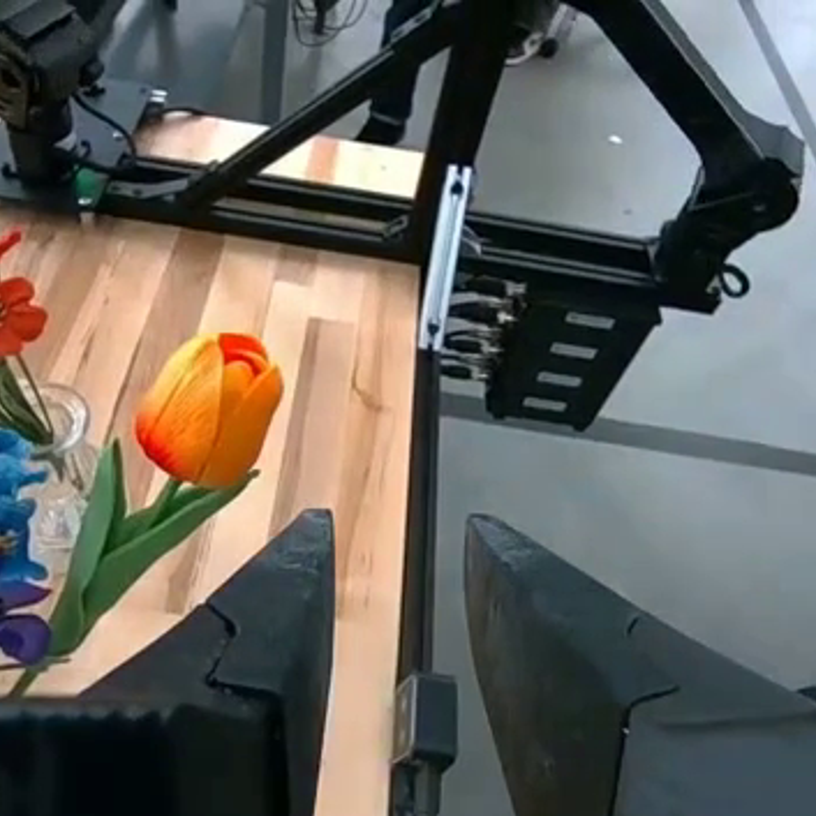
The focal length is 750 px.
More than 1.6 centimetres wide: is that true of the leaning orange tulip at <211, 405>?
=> Yes.
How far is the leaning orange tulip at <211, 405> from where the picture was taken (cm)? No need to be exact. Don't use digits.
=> Nineteen centimetres.
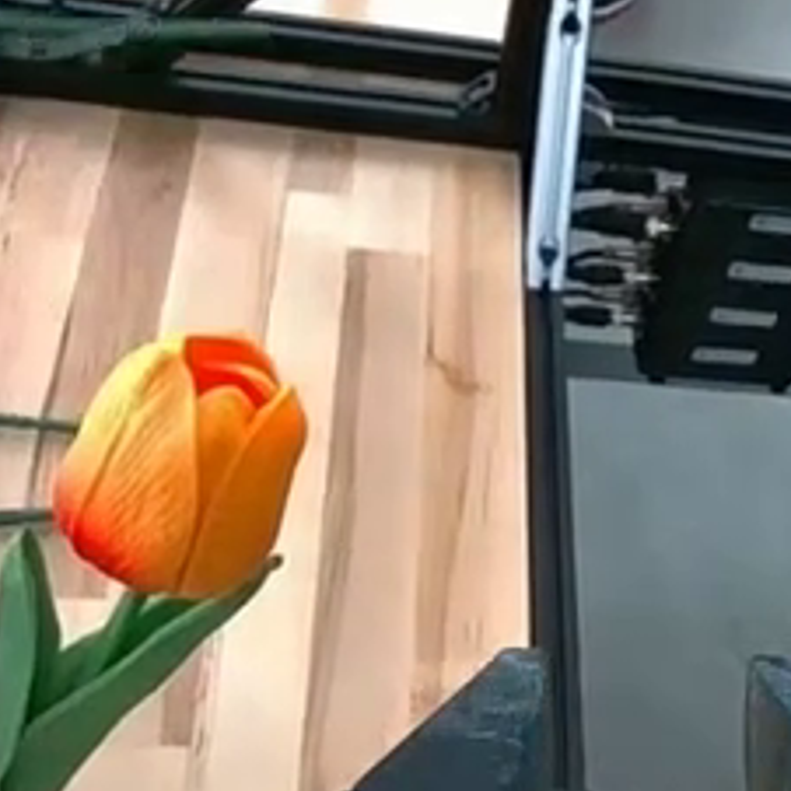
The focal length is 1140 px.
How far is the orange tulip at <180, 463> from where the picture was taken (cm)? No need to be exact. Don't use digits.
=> Sixteen centimetres.
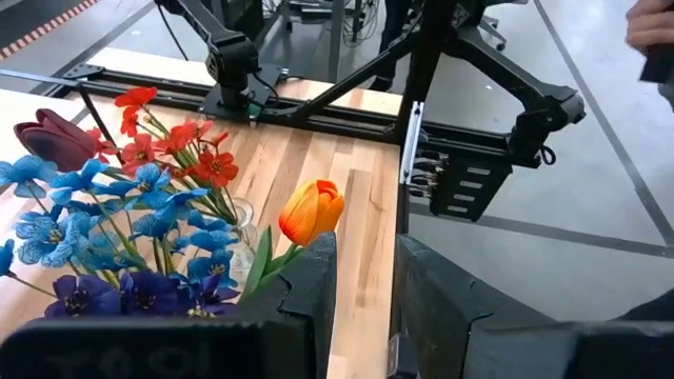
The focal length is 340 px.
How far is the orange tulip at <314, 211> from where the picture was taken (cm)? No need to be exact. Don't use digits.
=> Twenty centimetres.
